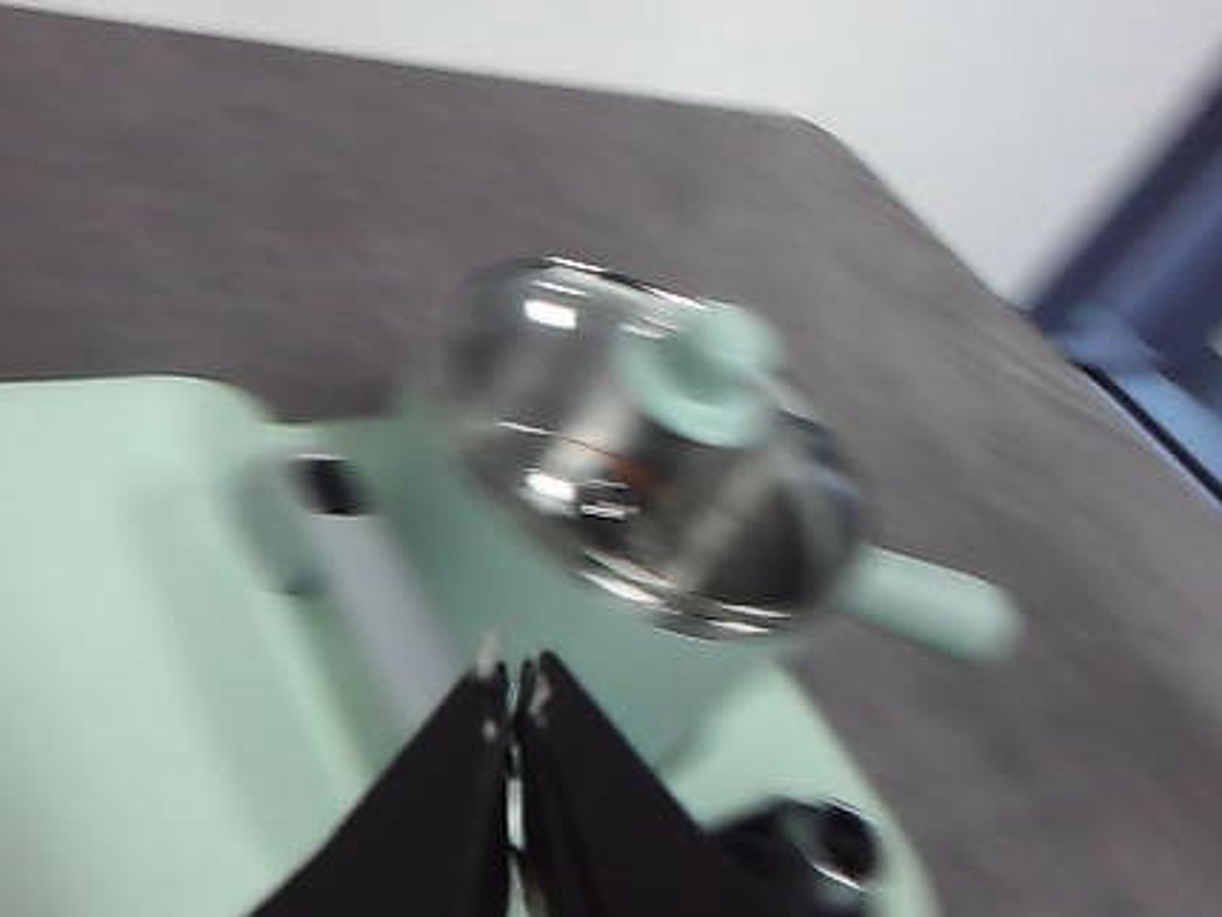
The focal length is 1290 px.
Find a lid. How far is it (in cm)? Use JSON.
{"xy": [623, 412], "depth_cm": 40.4}
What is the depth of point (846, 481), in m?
0.444
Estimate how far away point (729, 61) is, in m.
1.064
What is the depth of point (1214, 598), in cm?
83.2
